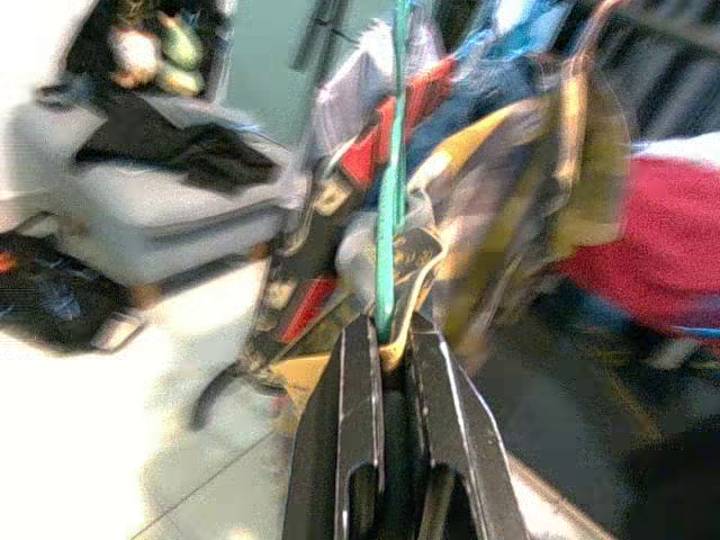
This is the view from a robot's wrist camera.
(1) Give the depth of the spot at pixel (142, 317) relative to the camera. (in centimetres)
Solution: 114.1
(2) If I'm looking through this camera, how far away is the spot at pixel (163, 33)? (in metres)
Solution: 0.984
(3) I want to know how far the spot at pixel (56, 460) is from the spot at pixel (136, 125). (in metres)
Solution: 0.670
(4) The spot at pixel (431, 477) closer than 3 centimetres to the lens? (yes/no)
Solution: No
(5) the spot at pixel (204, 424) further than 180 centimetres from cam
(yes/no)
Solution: No
